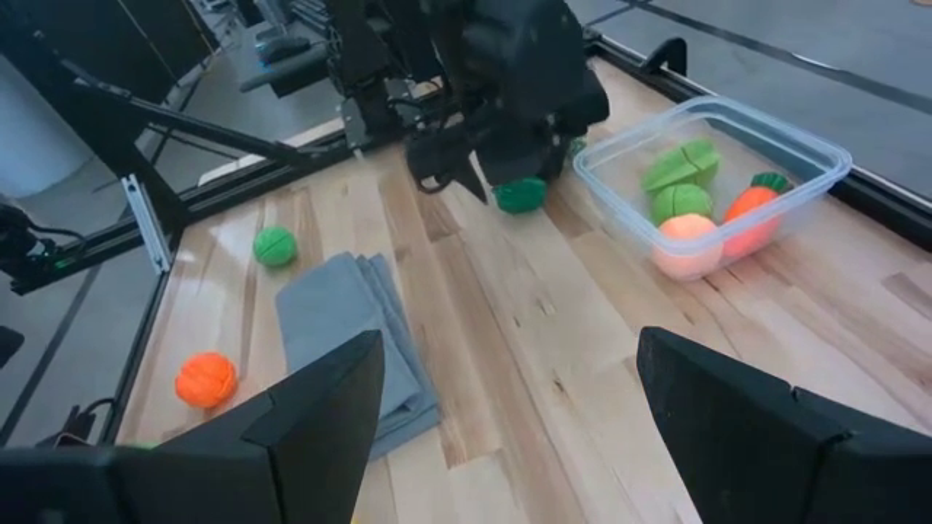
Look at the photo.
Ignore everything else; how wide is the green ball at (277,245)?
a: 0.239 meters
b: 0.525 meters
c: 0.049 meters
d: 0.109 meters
c
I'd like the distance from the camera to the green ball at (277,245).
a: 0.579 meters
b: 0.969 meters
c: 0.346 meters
a
